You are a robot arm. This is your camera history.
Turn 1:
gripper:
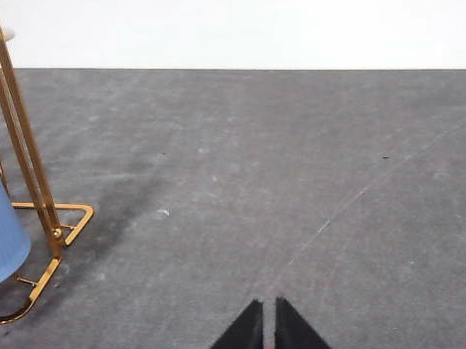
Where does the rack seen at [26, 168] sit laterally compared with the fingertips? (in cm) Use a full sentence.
Relative to the jaws, the side-to-side position of the rack seen at [26, 168] is 15.2 cm left.
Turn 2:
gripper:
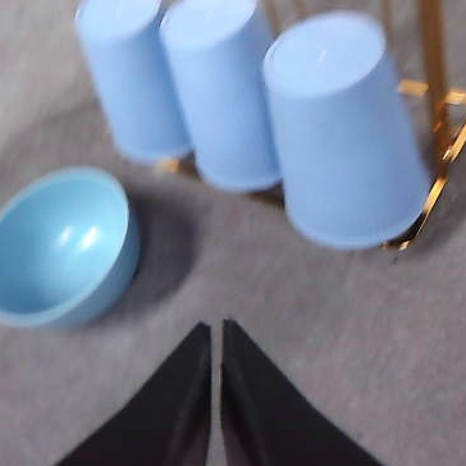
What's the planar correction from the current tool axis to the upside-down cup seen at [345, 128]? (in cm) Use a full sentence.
Relative to where the gripper currently aims, the upside-down cup seen at [345, 128] lies 6.0 cm right and 0.8 cm up.
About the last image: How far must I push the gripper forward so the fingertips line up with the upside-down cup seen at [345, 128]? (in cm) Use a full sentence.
Looking down the gripper's axis, the fingertips are behind the upside-down cup seen at [345, 128] by 15.5 cm.
